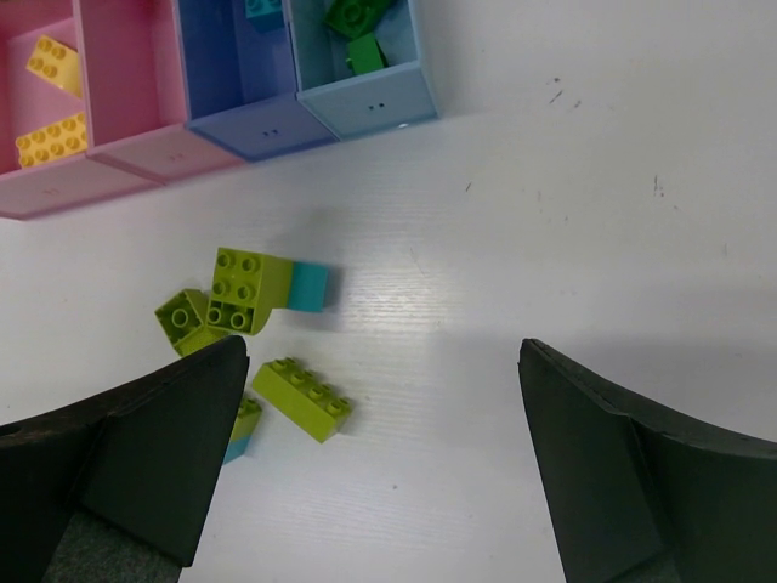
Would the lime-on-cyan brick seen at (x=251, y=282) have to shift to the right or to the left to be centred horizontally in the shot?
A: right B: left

A

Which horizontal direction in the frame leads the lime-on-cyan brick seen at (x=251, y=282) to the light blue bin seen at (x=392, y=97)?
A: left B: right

B

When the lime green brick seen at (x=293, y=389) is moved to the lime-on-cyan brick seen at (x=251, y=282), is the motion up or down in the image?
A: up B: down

A

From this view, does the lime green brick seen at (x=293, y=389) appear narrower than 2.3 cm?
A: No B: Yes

A

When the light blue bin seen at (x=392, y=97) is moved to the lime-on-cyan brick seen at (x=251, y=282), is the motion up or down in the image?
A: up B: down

B

